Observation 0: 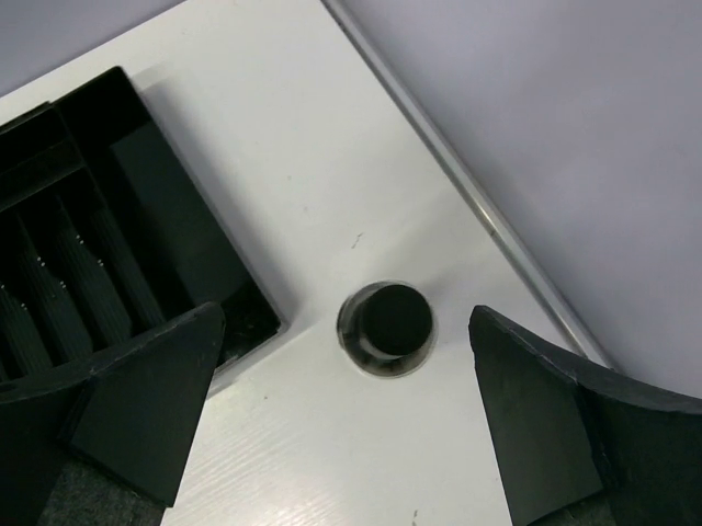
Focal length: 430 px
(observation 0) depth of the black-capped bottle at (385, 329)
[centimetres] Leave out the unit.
18.2

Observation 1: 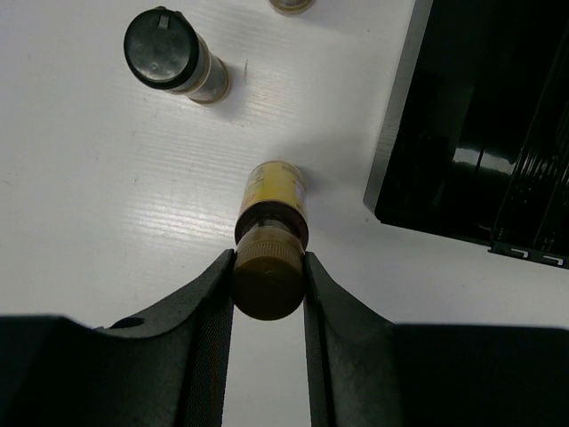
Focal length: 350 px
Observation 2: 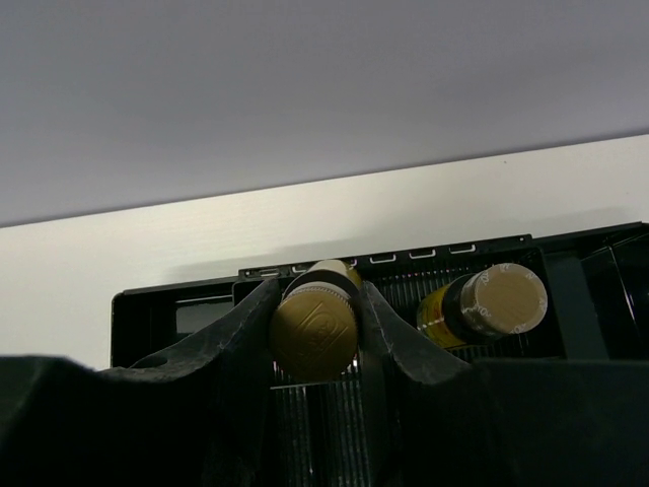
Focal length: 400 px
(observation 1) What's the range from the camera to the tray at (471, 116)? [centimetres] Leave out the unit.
23.3

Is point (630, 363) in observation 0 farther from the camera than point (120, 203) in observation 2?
yes

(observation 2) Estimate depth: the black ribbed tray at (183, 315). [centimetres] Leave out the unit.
32.3

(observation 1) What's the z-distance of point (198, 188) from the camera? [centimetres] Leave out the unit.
30.2

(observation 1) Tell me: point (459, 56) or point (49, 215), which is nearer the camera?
point (459, 56)

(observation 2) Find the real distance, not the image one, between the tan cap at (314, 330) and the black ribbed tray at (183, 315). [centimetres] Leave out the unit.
24.2

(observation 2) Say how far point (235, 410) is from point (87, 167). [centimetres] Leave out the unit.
27.1

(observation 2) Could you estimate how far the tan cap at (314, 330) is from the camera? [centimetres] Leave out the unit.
11.3

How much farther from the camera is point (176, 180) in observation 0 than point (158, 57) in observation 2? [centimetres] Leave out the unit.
26.9

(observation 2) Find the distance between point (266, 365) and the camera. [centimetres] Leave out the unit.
12.0

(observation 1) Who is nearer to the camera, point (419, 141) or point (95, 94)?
point (419, 141)

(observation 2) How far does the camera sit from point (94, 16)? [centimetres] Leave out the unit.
17.0

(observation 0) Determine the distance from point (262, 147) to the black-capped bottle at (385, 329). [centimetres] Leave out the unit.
35.1

